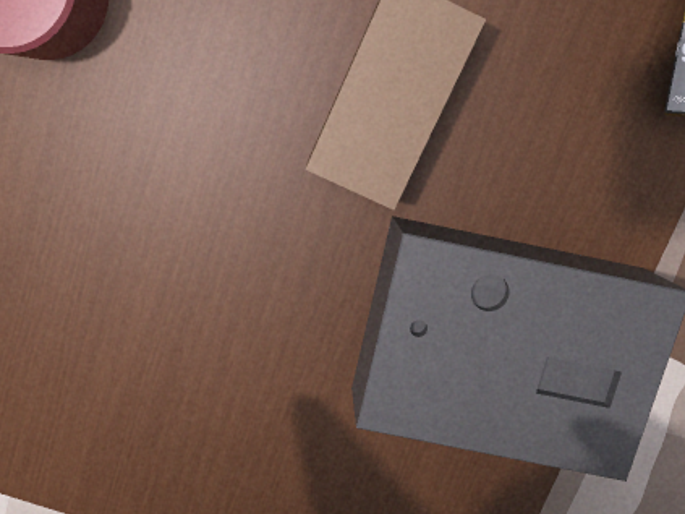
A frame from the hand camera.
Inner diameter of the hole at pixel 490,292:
1.1 centimetres
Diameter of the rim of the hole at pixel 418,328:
0.5 centimetres
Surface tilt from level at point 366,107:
0°
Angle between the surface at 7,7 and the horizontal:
0°
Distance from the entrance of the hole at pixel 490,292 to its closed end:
0.4 centimetres
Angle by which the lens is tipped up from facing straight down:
11°
